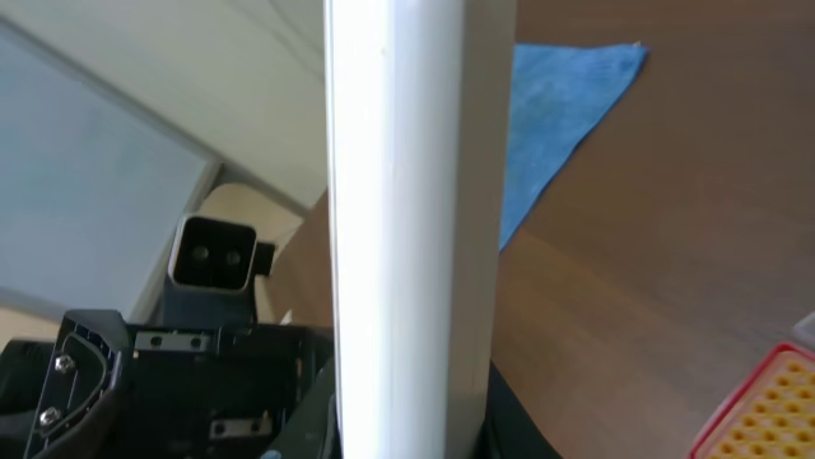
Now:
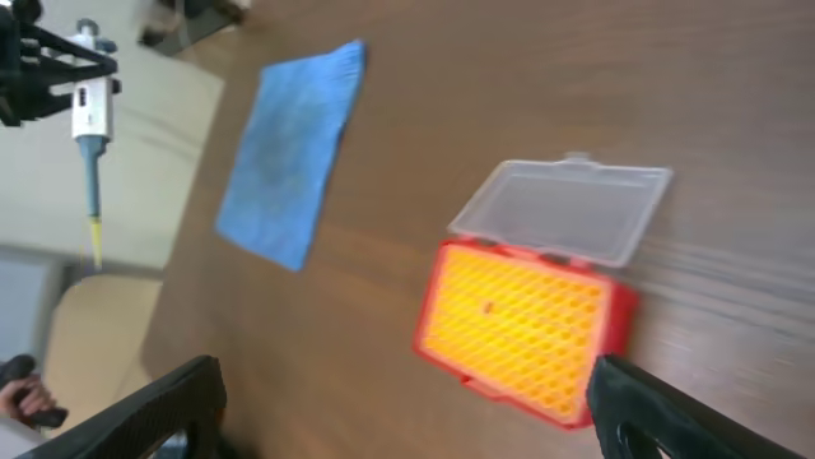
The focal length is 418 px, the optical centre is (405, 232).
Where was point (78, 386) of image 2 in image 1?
hidden
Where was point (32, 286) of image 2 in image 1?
[192, 174]
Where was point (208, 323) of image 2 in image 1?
hidden
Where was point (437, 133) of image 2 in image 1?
[739, 188]
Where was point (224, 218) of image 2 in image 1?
hidden
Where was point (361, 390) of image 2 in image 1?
hidden
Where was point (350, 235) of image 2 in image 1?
[563, 260]
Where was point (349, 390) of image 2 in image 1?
hidden
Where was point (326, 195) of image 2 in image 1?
[539, 204]
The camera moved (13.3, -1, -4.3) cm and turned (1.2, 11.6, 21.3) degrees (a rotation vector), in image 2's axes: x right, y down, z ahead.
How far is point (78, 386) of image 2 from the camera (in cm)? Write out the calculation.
Match in image 1: hidden, so can't triangulate
Depth ≈ 119.0 cm
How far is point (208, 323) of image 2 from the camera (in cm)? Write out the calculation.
Match in image 1: hidden, so can't triangulate
Depth ≈ 67.3 cm
